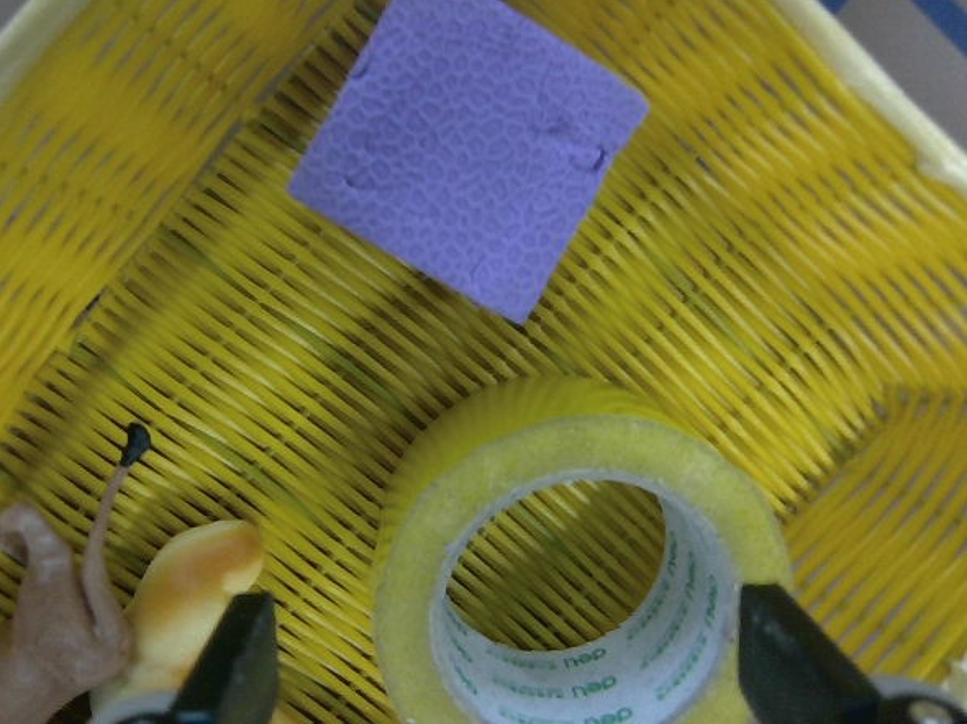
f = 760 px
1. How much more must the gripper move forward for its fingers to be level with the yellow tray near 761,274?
96 mm
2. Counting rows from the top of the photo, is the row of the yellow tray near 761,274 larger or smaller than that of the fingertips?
smaller
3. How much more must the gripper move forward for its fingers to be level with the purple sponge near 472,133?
16 mm
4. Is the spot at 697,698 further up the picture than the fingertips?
nope
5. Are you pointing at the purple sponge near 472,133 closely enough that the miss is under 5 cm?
nope
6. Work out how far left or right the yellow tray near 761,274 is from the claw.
right 90 mm
